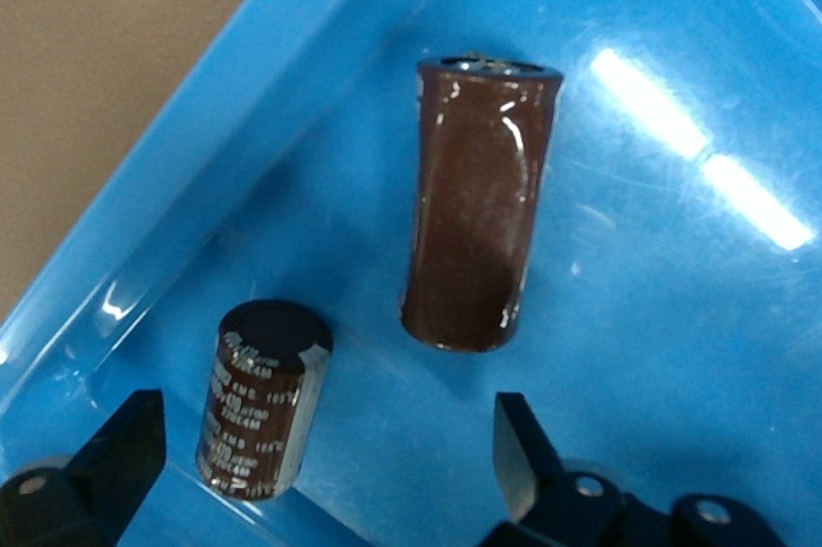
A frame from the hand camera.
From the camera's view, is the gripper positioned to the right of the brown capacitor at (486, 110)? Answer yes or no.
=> no
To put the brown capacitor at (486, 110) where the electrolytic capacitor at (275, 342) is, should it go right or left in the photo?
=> left
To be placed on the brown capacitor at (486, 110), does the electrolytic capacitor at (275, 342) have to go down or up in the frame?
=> up
